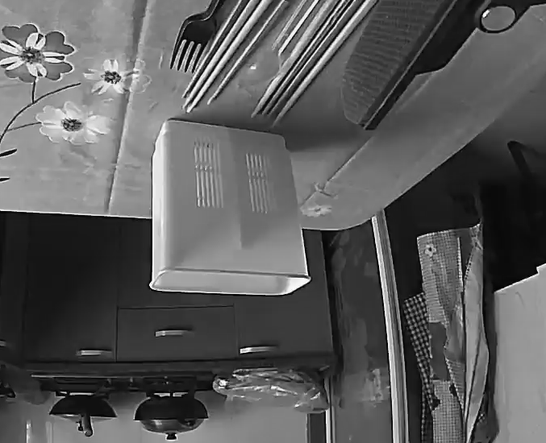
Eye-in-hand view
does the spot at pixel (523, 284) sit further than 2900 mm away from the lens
No
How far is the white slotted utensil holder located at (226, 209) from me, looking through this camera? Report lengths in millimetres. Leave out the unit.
453
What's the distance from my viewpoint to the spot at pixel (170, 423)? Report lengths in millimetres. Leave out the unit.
1911
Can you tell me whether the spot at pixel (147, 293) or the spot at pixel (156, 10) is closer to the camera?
spot at pixel (156, 10)
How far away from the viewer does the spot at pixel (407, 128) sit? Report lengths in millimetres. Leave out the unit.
535
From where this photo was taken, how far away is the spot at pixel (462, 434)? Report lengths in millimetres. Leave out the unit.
1310
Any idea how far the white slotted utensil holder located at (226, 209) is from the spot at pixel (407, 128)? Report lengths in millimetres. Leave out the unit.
231
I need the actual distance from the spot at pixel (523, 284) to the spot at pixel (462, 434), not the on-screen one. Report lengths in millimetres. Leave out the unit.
461
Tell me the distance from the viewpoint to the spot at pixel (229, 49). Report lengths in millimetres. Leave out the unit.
391
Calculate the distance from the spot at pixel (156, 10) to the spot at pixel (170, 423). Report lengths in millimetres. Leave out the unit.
1887
